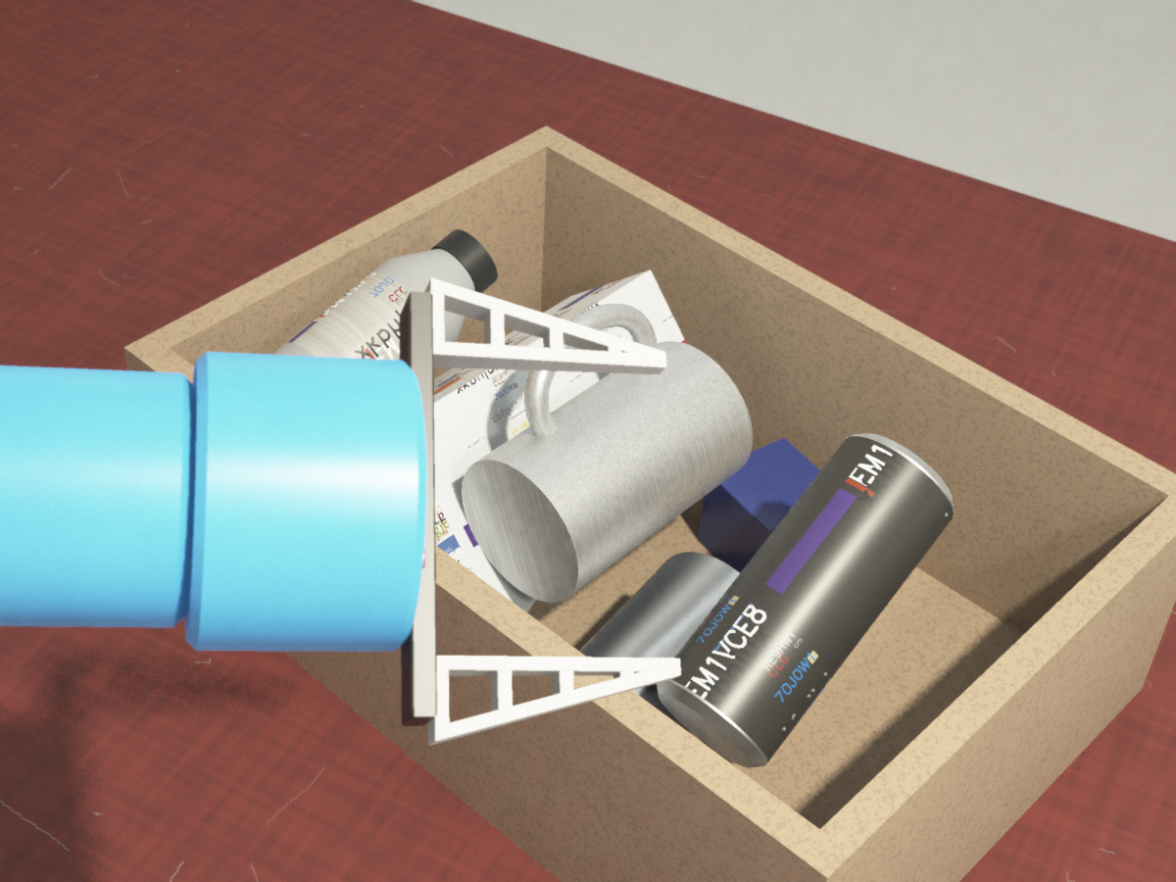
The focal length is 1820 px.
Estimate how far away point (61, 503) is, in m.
0.394
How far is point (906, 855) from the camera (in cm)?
65.5
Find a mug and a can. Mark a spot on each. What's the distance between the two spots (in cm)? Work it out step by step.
Mug: pixel (605, 464), depth ≈ 73.2 cm
Can: pixel (807, 598), depth ≈ 69.1 cm
Difference across the image ≈ 9.2 cm
Depth difference = 73.2 - 69.1 = 4.1 cm
Total distance = sqrt(difference across the image^2 + depth difference^2) = sqrt(9.2^2 + 4.1^2) = 10.1 cm
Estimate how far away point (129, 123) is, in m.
1.128
